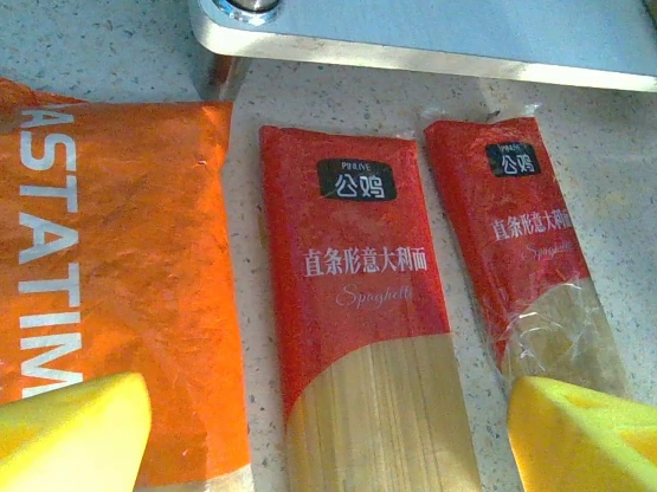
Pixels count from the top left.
Checking the orange bag at pixel (97, 269) against the point at (475, 379), the one with less depth is the orange bag at pixel (97, 269).
The range from the camera to the point at (490, 314) is 244 millimetres.
Checking the point at (169, 384) against the point at (8, 6), the one with less depth is the point at (169, 384).
In the comparison between the point at (114, 151) and the point at (329, 397), the closer to the camera is the point at (114, 151).
The camera is separated from the point at (7, 11) by 200 millimetres.
As the crow flies, the point at (7, 11) to the orange bag at pixel (97, 269) is 149 millimetres.
The real-world distance between the point at (475, 379) and the point at (169, 384) is approximately 166 millimetres.
